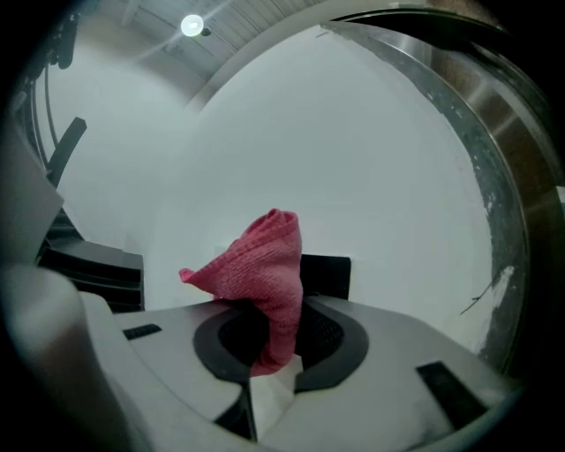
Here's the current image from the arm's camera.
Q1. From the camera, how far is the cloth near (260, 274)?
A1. 57 mm.

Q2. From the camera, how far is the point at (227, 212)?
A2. 167 mm.

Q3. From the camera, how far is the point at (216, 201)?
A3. 193 mm.

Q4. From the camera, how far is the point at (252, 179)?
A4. 154 mm.

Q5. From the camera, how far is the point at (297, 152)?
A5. 124 mm.

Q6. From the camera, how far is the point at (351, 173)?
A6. 89 mm.

